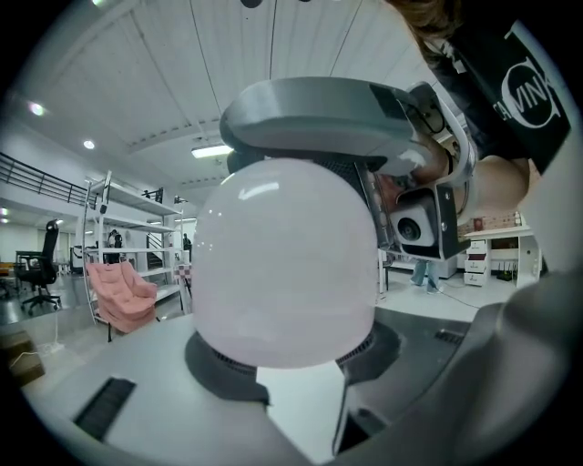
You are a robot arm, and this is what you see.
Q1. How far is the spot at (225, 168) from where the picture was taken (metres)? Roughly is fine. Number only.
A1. 2.86

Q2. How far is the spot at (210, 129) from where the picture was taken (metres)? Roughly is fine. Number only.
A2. 1.64

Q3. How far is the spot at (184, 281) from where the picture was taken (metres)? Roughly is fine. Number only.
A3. 1.49

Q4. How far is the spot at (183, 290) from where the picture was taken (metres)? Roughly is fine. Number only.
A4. 1.46

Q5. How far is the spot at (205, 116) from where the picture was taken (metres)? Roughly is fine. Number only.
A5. 1.49

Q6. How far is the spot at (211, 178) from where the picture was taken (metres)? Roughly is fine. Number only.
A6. 3.37

